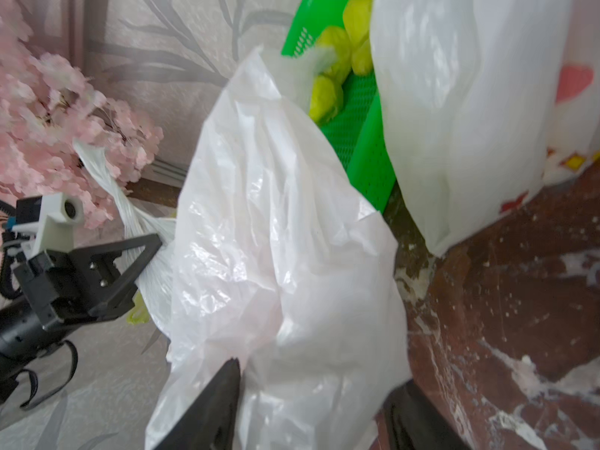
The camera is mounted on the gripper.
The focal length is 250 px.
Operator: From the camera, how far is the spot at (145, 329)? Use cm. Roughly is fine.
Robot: 70 centimetres
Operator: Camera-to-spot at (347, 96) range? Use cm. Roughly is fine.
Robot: 39 centimetres
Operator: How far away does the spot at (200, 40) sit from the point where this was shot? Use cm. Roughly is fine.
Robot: 52 centimetres
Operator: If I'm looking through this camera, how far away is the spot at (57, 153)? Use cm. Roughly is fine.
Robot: 48 centimetres
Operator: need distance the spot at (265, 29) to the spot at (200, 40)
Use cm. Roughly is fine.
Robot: 14 centimetres
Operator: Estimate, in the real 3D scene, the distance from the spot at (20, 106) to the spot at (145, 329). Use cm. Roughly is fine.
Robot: 53 centimetres
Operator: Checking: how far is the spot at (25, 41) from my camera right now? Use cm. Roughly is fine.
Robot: 43 centimetres
